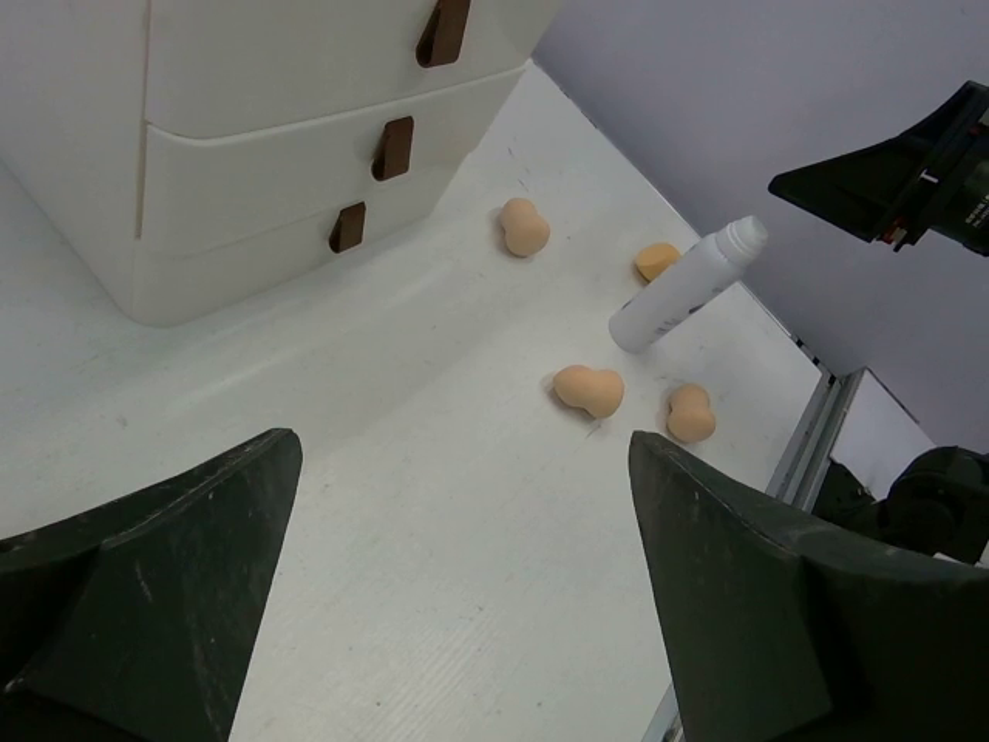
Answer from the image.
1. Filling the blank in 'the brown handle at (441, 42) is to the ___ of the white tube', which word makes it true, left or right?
left
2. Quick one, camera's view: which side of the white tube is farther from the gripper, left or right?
right
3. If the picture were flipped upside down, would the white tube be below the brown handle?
no
